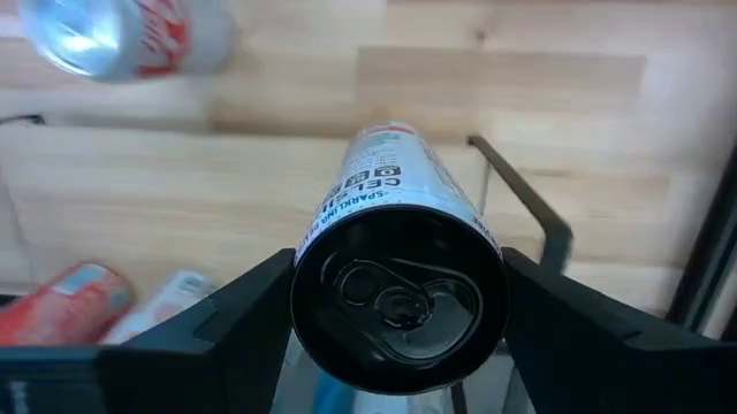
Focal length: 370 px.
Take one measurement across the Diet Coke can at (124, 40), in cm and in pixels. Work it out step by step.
Physical size ≈ 13.6 cm
Opposite edges: (32, 40), (233, 40)
Size in pixels = 233 - 32 = 201 px
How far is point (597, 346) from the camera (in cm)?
6.3
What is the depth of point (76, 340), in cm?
28.5
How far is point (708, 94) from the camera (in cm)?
28.9
